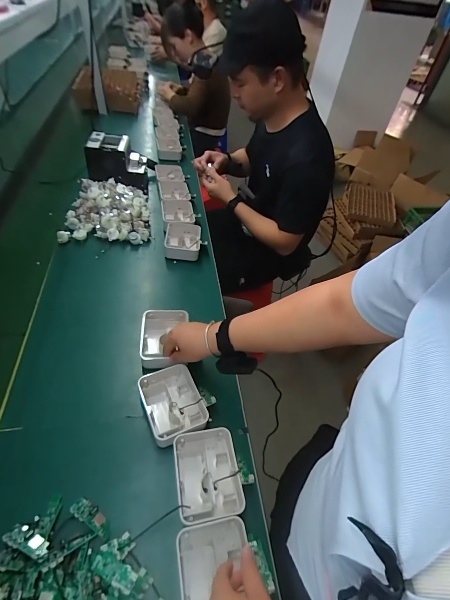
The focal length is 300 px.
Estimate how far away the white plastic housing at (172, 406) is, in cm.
57.4
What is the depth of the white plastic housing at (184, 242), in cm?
91.0
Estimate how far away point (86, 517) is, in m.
0.449
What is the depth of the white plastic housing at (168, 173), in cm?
114.3
